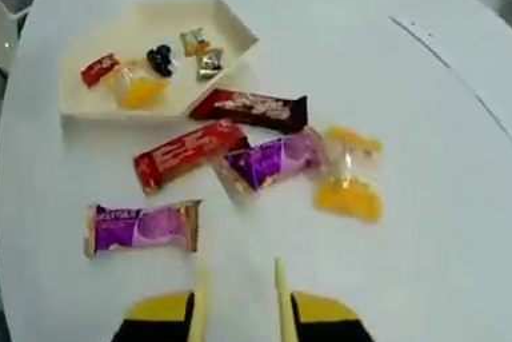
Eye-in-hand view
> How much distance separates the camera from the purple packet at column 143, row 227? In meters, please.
Roughly 0.17 m.
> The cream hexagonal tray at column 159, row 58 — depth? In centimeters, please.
Roughly 26 cm.
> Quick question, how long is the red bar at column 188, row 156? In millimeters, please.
Roughly 89 mm.
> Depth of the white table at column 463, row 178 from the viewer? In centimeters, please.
Roughly 21 cm.
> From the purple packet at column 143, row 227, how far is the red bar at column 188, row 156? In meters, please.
Roughly 0.06 m.
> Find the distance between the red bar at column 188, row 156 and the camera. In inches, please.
Roughly 8 in.
